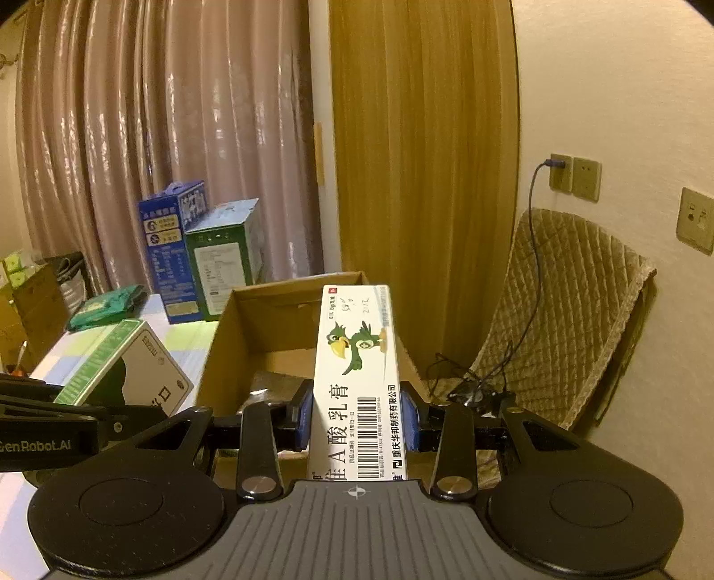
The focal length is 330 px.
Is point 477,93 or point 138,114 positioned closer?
point 477,93

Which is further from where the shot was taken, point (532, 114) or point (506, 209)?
point (506, 209)

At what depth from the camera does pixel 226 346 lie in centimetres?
42.6

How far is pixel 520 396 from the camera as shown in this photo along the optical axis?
76.5cm

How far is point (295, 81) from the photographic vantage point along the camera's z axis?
1.26 m

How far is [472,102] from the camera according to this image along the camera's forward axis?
2.295ft

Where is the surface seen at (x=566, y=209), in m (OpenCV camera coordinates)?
(0.498, -0.233, 0.651)

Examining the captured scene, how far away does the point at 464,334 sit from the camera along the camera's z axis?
1.03 meters

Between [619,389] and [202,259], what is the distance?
904 mm

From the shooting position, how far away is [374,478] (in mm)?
105

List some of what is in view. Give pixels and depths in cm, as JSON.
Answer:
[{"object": "green box", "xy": [116, 362], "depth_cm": 14.3}, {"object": "cardboard box", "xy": [250, 321], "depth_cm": 53.6}, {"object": "quilted chair", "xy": [567, 312], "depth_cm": 60.9}, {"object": "green bird", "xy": [367, 343], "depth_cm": 15.0}]

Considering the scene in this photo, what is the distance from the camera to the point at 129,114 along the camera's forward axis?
1.17m

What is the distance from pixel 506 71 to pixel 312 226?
1.14 metres

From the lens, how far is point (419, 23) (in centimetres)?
58.4

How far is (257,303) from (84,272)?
156.2 cm

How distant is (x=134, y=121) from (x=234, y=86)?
20.96 inches

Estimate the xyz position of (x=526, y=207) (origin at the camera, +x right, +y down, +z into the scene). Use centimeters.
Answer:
(47.1, -27.7, 80.1)

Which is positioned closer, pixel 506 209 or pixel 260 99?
pixel 506 209
